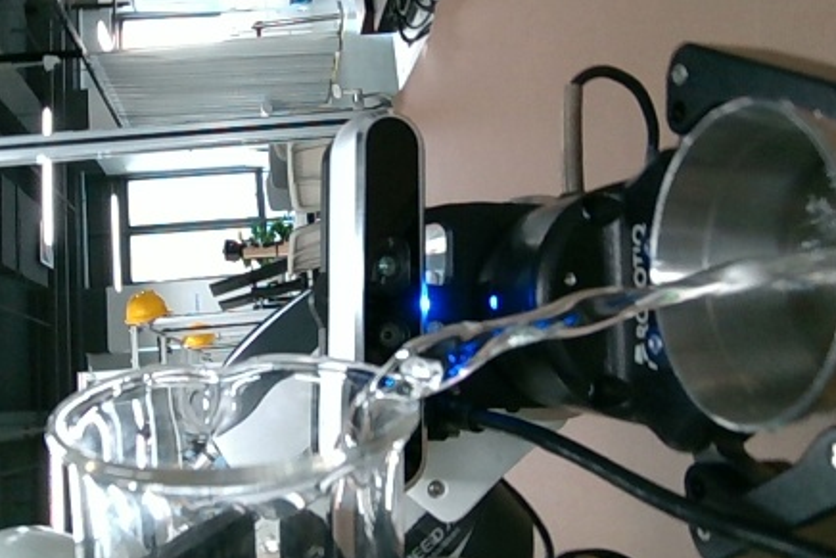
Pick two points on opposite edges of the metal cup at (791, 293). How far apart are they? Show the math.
Actual size ≈ 6.5 cm
Endpoints: (791, 106), (791, 420)
Size in the image = 420 − 106 = 314 px
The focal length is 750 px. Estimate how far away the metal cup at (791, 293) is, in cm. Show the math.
Distance = focal length × actual size ÷ size in the image = 750 × 6.5 ÷ 314 = 15.5 cm
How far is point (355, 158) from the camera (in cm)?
20.8
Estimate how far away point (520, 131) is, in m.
0.738
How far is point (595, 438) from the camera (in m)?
0.588
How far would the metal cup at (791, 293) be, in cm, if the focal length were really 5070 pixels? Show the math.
Distance = focal length × actual size ÷ size in the image = 5070 × 6.5 ÷ 314 = 105.0 cm
